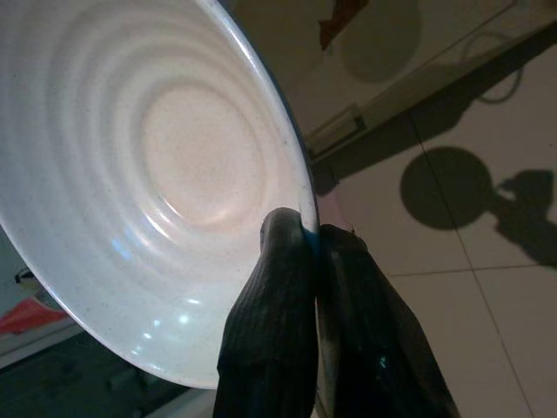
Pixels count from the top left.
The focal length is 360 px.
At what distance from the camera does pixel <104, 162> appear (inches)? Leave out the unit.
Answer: 6.6
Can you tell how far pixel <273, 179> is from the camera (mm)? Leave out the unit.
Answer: 128
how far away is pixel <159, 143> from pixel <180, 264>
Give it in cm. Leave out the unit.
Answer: 5.9
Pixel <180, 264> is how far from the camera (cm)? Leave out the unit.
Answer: 17.3
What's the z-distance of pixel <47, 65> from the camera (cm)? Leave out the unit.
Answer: 13.6
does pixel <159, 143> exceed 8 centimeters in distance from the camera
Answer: Yes
